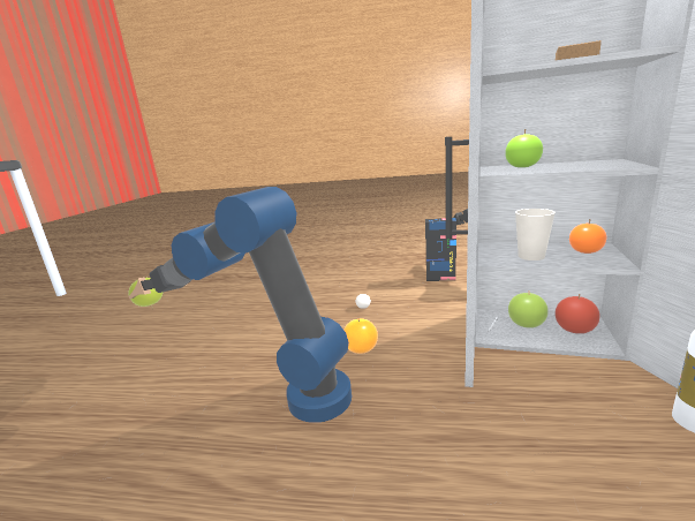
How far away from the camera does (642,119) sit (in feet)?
2.135

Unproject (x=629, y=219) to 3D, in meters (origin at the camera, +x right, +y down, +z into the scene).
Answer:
(0.531, -0.077, 0.693)

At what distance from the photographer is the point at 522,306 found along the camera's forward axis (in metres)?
0.795

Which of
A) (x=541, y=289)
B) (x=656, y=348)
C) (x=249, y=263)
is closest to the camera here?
(x=656, y=348)

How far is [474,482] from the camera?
491mm

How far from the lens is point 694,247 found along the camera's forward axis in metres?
0.557

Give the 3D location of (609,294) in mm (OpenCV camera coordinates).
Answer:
(561, 73, 790)

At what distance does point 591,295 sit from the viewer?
0.834 metres

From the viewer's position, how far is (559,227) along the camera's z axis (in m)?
0.809

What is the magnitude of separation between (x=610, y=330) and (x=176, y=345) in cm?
98.3

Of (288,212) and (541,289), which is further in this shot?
(541,289)

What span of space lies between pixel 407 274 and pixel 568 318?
53.0cm

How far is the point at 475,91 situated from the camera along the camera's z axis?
511 millimetres

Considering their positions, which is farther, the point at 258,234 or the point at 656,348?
the point at 656,348

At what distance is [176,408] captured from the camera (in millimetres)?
691

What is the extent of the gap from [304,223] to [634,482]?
5.928 ft

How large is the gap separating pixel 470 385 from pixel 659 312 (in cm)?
34.0
